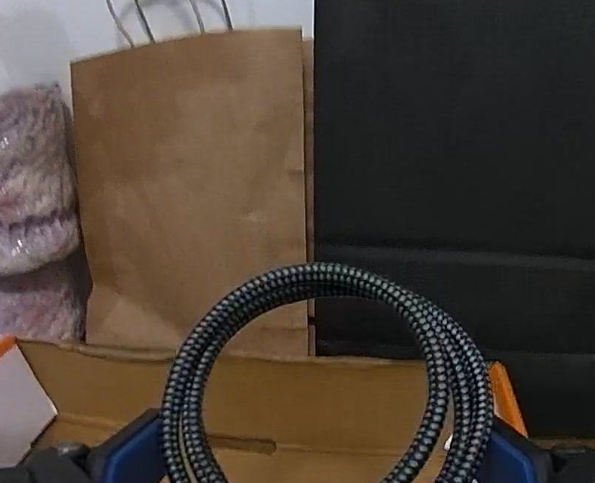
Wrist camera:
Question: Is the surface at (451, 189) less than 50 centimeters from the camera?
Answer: Yep.

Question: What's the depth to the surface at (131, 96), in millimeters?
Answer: 409 millimeters.

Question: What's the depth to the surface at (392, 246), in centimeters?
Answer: 33.2 centimeters.

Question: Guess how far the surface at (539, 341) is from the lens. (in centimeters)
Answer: 32.2 centimeters.

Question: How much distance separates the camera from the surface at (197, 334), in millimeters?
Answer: 140 millimeters.

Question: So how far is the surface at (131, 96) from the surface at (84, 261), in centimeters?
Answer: 17.0 centimeters.

